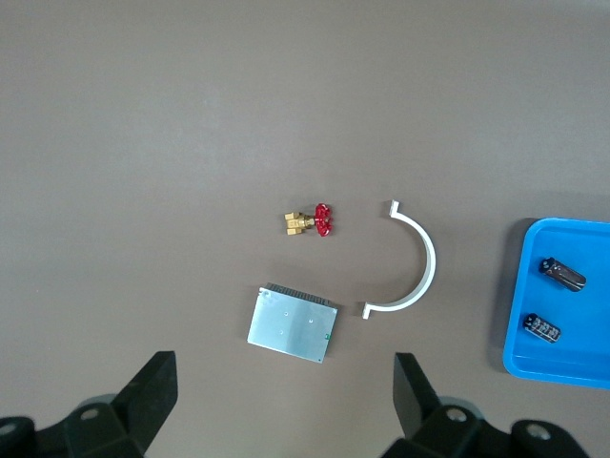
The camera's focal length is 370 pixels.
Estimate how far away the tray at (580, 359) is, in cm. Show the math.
Physical size ~ 26.2 cm
Edge pixels: (555, 382), (569, 219)
Size in the image = sqrt((569 - 555)**2 + (382 - 219)**2) = 164 px
Depth = focal length * physical size / size in the image = 370 * 26.2 / 164 = 59.1 cm
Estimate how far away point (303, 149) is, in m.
0.60
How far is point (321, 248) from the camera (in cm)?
61.9
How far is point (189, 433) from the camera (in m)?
0.68
